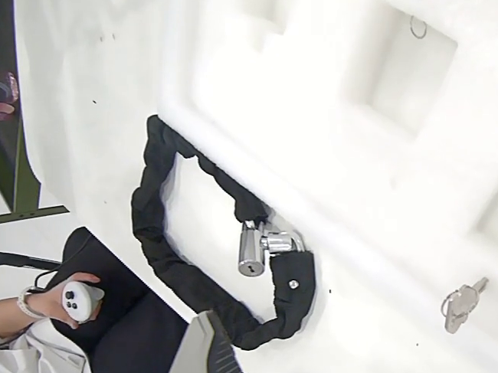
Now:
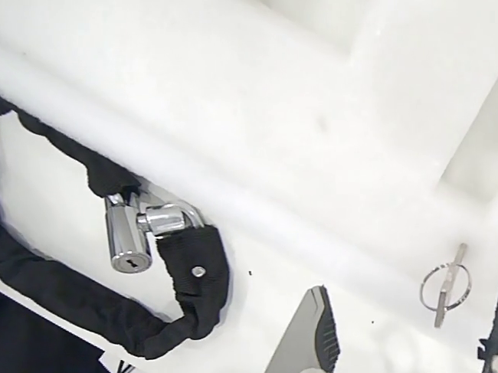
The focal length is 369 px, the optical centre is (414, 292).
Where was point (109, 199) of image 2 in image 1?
[245, 224]
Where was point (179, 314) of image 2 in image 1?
[273, 316]
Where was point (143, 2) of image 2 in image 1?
[294, 99]
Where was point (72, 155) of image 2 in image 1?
[228, 191]
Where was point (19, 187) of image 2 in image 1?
[185, 209]
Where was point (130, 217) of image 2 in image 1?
[256, 237]
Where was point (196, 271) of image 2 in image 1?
[292, 283]
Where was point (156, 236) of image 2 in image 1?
[270, 253]
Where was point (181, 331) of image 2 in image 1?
[271, 330]
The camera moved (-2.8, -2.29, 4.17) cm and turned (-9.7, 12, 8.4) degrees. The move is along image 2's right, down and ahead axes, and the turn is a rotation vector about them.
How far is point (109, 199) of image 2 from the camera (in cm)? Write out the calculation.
Match in image 1: (245, 224)
Lens distortion: too large to triangulate
Depth ≈ 19.9 cm
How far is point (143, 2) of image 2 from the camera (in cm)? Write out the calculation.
Match in image 1: (294, 99)
Lens distortion: too large to triangulate
Depth ≈ 12.5 cm
